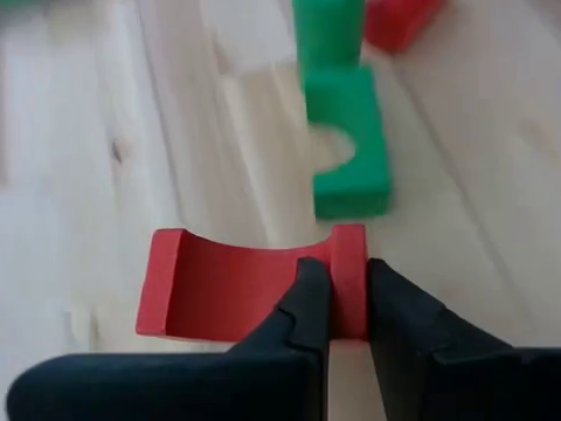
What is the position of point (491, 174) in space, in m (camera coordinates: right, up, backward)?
(0.096, 0.016, -0.164)

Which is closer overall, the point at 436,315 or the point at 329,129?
the point at 436,315

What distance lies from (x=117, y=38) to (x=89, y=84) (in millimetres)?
35

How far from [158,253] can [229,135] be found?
8.9cm

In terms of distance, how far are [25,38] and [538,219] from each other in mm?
287

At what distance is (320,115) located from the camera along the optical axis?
17.6 cm

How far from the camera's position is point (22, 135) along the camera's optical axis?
20.0cm

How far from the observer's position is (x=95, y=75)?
0.695ft

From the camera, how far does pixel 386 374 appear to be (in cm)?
8.2

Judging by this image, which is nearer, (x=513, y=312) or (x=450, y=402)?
(x=450, y=402)

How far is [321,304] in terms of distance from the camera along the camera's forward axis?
7.6 cm

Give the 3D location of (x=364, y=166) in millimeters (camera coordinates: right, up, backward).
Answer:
(32, 16, -141)

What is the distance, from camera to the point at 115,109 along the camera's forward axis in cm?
20.1

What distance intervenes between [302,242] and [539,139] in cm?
12.2

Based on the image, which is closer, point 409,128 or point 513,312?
point 513,312

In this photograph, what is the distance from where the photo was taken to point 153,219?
17.3 cm

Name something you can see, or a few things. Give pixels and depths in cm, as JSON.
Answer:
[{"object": "red arch block", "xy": [239, 287], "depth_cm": 11.8}]

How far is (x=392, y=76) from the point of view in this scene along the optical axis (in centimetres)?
19.2
